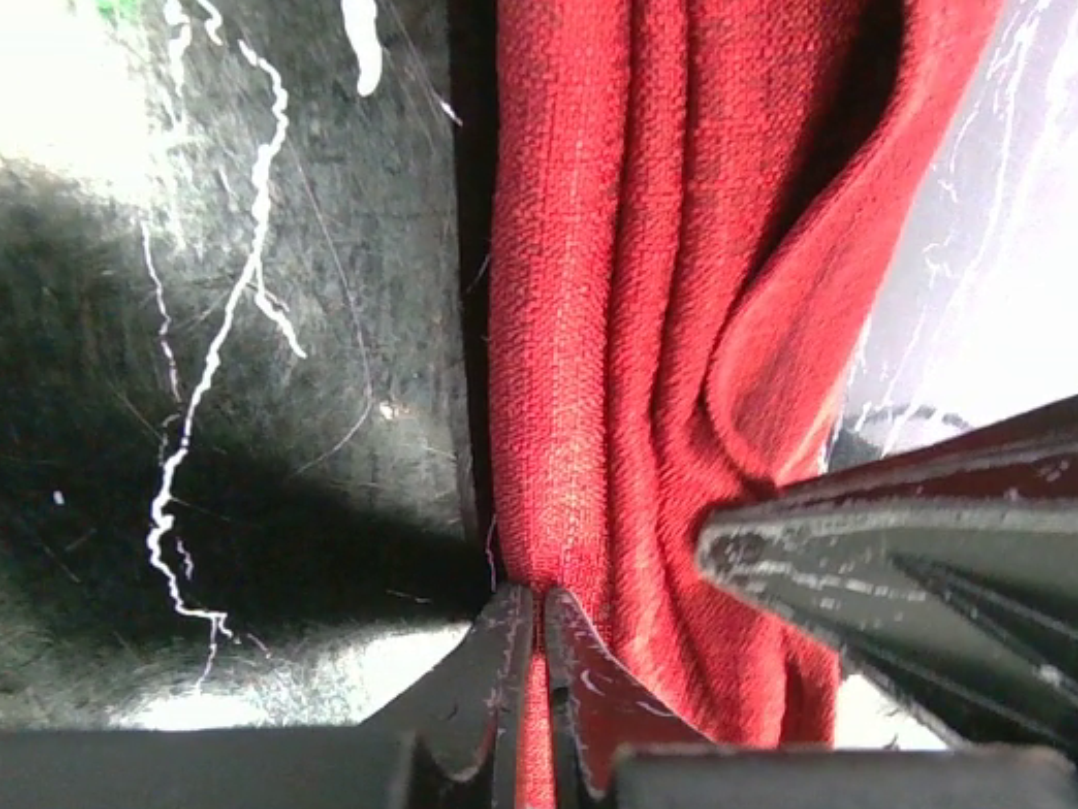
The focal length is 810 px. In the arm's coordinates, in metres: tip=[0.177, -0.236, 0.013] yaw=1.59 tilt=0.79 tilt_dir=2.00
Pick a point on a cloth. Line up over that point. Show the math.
Cloth: at (711, 157)
Going straight down, the gripper lands at: (542, 605)
Offset right in the image ≈ 0.020 m
Offset up in the image ≈ 0.077 m
Image right, in the arm's axes = (cos(yaw), sin(yaw)) = (cos(1.59), sin(1.59)) = (-0.019, 1.000)
Image up, in the arm's axes = (-sin(yaw), cos(yaw)) = (-1.000, -0.019)
Move = offset right · image right + offset up · image up = 0.020 · (-0.019, 1.000) + 0.077 · (-1.000, -0.019) = (-0.077, 0.019) m
Target = tip + move = (0.177, -0.236) + (-0.077, 0.019) = (0.100, -0.217) m
Distance to move = √((-0.077)² + 0.019²) = 0.079 m
Lined up before moving (within 0.02 m)? 0.079 ≥ 0.02, so no
